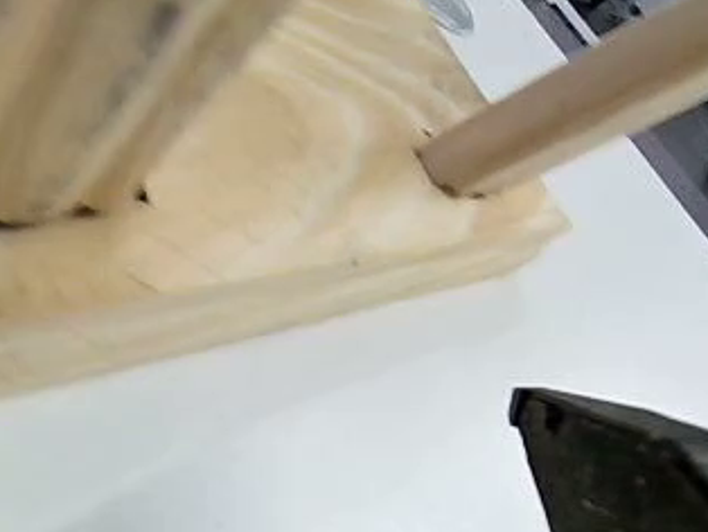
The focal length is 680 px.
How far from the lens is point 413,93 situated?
0.227 m

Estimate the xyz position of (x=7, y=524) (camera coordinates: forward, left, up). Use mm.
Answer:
(102, 56, -42)

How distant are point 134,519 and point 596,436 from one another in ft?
0.262

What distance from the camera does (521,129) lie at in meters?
0.179

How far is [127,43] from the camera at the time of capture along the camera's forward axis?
83mm

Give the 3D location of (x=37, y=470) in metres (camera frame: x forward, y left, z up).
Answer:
(0.110, 0.055, -0.035)

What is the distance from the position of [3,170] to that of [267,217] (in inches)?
2.55

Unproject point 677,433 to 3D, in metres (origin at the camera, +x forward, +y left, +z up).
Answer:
(0.075, -0.033, -0.018)

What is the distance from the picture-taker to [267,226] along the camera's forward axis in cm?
14.8

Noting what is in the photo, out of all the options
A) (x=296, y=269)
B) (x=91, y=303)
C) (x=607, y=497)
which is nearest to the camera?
(x=607, y=497)

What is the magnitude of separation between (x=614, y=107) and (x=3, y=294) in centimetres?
13.6

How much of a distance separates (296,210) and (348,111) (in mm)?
50

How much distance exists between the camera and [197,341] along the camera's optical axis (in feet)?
0.474

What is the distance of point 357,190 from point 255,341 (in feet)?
0.154

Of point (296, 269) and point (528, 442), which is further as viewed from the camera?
point (296, 269)

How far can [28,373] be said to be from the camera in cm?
11.2

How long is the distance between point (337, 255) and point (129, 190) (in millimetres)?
55

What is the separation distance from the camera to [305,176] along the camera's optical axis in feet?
0.549

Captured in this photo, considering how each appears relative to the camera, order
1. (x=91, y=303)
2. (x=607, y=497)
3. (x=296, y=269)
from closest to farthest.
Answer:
(x=607, y=497)
(x=91, y=303)
(x=296, y=269)

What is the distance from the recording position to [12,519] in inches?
4.03

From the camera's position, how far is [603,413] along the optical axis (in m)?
0.084
